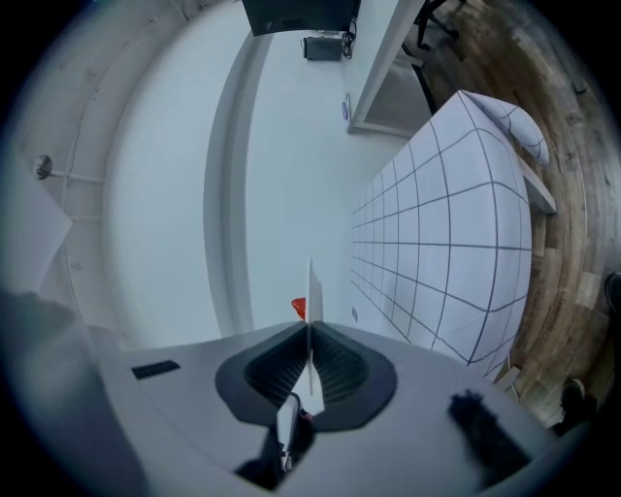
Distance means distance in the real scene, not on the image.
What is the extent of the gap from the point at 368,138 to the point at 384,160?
0.154 m

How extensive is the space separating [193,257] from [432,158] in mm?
933

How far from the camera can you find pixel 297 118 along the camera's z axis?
2.108 feet

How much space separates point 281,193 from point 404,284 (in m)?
0.659

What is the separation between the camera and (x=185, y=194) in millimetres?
582

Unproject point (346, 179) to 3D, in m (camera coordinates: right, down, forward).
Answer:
(0.185, -0.357, 0.693)

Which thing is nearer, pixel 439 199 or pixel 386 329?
pixel 439 199

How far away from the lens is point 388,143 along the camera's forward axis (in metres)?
0.659

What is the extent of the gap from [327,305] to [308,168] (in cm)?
74.4

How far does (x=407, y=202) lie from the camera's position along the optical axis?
0.804ft

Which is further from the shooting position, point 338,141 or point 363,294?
point 338,141

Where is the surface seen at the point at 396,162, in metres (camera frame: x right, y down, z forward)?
(0.188, -0.190, 0.266)

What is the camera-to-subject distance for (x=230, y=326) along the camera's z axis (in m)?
0.796

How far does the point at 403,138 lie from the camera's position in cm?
65.2

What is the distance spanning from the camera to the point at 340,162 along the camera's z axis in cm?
68.0

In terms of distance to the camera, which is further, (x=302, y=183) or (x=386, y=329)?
(x=302, y=183)

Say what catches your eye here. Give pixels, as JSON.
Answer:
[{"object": "strawberry", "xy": [298, 307]}]

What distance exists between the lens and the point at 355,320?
555 mm
